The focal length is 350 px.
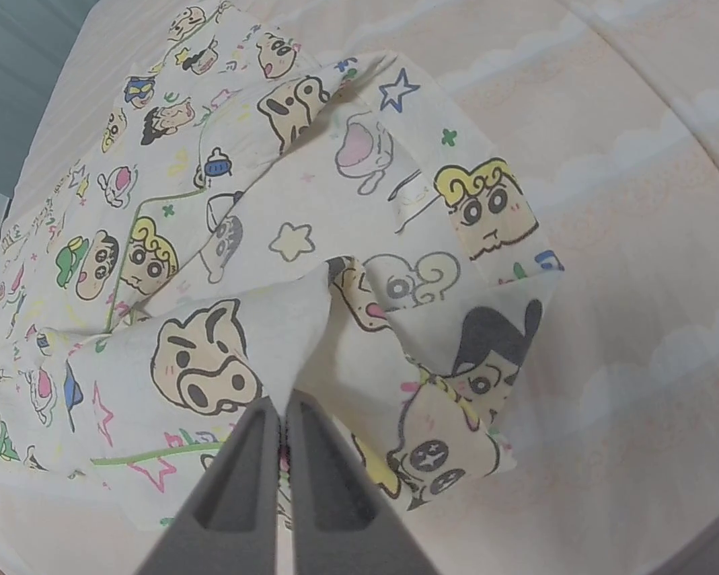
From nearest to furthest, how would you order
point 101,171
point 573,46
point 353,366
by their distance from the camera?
1. point 353,366
2. point 573,46
3. point 101,171

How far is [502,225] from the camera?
12.7cm

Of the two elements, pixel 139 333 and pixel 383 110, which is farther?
pixel 383 110

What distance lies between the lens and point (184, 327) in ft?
0.362

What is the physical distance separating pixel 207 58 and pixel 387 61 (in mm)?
187

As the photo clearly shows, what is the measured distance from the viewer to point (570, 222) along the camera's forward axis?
129mm

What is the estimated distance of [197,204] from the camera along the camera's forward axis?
0.196 metres

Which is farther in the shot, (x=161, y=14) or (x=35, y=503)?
(x=161, y=14)

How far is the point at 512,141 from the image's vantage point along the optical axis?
0.475 ft

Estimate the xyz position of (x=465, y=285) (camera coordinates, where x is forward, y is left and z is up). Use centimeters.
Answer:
(13.8, -4.1, 0.0)

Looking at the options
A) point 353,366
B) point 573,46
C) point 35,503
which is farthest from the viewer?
point 35,503

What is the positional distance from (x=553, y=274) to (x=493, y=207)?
35 mm

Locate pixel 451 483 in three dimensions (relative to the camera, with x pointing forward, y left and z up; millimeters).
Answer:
(114, -33, -66)

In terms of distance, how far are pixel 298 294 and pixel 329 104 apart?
136mm

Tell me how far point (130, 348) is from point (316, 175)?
0.404 feet

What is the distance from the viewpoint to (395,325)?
122 millimetres

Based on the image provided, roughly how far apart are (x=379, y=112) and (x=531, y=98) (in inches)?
2.99

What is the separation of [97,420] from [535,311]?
0.174 metres

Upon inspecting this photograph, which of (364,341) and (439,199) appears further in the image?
(439,199)

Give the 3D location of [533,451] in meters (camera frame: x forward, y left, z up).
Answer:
(0.116, -0.061, -0.057)

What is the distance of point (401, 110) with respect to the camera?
0.529ft

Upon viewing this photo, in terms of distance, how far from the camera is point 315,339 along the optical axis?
0.328 feet

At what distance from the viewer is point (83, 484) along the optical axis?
0.543ft
